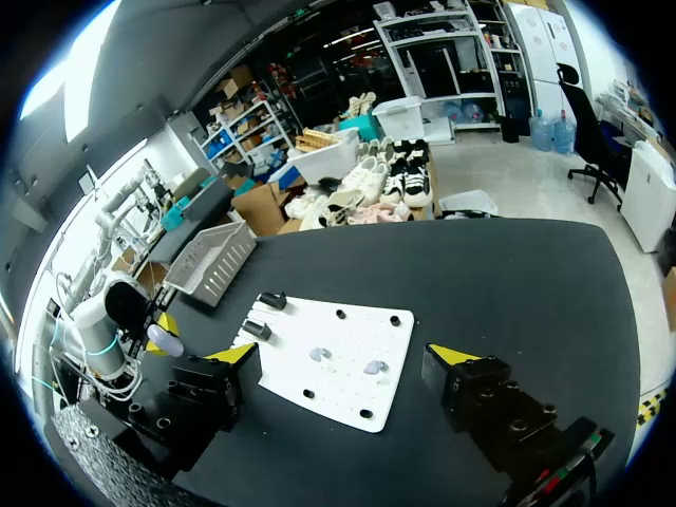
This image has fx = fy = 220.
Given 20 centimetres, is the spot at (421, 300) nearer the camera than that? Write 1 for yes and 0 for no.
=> 0
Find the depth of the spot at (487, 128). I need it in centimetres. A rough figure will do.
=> 216 centimetres
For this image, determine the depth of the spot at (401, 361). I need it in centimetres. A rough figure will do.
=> 24 centimetres
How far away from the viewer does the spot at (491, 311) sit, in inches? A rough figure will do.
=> 9 inches
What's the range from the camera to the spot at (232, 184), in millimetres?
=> 3218 millimetres
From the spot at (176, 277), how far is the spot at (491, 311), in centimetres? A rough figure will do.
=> 88 centimetres
